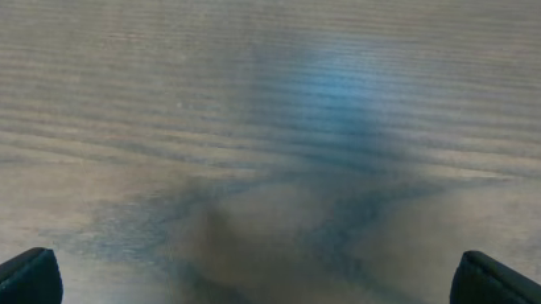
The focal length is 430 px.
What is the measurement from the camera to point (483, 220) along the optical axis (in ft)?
0.704

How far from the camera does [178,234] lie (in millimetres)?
204

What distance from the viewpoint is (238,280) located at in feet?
0.649

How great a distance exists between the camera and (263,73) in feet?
0.788

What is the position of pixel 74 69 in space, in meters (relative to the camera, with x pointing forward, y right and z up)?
(0.234, -0.111, 0.046)

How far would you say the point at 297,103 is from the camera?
234 mm

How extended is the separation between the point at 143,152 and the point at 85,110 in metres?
0.042

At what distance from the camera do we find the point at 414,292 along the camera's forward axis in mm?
200

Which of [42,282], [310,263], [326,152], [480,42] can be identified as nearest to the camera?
[42,282]

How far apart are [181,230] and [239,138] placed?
55mm

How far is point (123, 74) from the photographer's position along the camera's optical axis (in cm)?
23.5

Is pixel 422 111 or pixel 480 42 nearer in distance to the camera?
pixel 422 111

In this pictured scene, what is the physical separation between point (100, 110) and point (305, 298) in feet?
0.462

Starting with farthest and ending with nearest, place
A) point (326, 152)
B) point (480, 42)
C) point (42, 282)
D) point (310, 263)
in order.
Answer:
point (480, 42) > point (326, 152) > point (310, 263) > point (42, 282)

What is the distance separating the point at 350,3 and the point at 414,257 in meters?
0.153

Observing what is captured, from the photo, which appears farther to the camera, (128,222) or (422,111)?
(422,111)

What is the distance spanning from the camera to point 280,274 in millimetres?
200

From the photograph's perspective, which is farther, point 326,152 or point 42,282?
point 326,152

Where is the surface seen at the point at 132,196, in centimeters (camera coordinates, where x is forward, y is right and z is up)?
(20.9, -6.8, -2.1)

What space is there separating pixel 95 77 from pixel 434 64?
194 millimetres

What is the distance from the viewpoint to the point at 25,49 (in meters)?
0.237

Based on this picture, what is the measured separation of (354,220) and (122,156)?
120mm

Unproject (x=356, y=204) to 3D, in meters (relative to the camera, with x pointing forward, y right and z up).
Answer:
(0.214, 0.042, -0.025)
